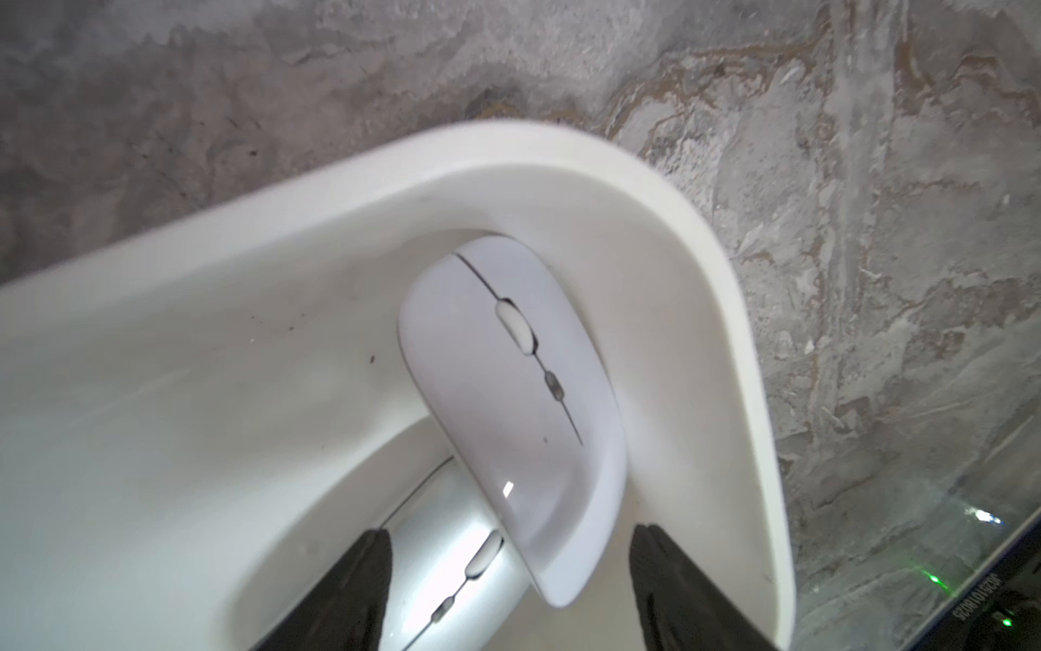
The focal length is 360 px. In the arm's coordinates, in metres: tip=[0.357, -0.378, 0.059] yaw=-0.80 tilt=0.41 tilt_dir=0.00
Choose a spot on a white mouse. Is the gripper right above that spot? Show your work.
White mouse: at (507, 388)
Going straight down, the gripper lands at: (480, 461)
Error right in the picture ≈ 0.002 m
Error up in the picture ≈ 0.034 m
Picture right, in the arm's axes = (cos(yaw), sin(yaw)) = (cos(-0.80), sin(-0.80)) = (0.697, -0.717)
Picture up, in the arm's axes = (-sin(yaw), cos(yaw)) = (0.717, 0.697)
Move = error right × picture right + error up × picture up = 0.002 × (0.697, -0.717) + 0.034 × (0.717, 0.697) = (0.026, 0.022) m
Goal = tip + move = (0.357, -0.378) + (0.026, 0.022) = (0.383, -0.356) m
Distance to move = √(0.026² + 0.022²) = 0.034 m
Lined up (within 0.02 m)? 0.034 ≥ 0.02, so no
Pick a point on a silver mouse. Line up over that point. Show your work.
Silver mouse: at (450, 563)
Going straight down, the gripper lands at: (480, 461)
Error right in the picture ≈ -0.012 m
Error up in the picture ≈ -0.030 m
Picture right, in the arm's axes = (cos(yaw), sin(yaw)) = (cos(-0.80), sin(-0.80)) = (0.697, -0.717)
Picture up, in the arm's axes = (-sin(yaw), cos(yaw)) = (0.717, 0.697)
Move = error right × picture right + error up × picture up = -0.012 × (0.697, -0.717) + (-0.030) × (0.717, 0.697) = (-0.030, -0.012) m
Goal = tip + move = (0.357, -0.378) + (-0.030, -0.012) = (0.327, -0.390) m
Distance to move = √((-0.030)² + (-0.012)²) = 0.032 m
Lined up before the move (within 0.02 m)? 0.032 ≥ 0.02, so no
